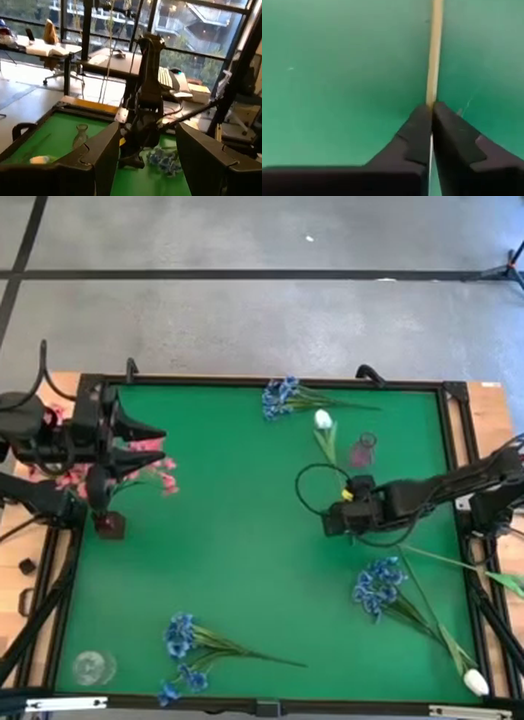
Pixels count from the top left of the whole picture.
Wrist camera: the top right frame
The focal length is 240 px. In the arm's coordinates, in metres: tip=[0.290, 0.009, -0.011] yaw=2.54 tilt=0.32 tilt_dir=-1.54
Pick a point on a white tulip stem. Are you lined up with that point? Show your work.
White tulip stem: pixel (436, 23)
Where the gripper would land: (431, 114)
Error right in the image ≈ 0.002 m
Error up in the image ≈ 0.040 m
Image right, in the arm's axes = (cos(yaw), sin(yaw)) = (cos(2.54), sin(2.54)) = (-0.824, 0.566)
Image up, in the arm's axes = (-sin(yaw), cos(yaw)) = (-0.566, -0.824)
Move = error right × image right + error up × image up = 0.002 × (-0.824, 0.566) + 0.040 × (-0.566, -0.824) = (-0.024, -0.032) m
Target = tip + move = (0.290, 0.009) + (-0.024, -0.032) = (0.266, -0.023) m
Length of the move = √((-0.024)² + (-0.032)²) = 0.040 m
Lined up (within 0.02 m)? 0.040 ≥ 0.02, so no
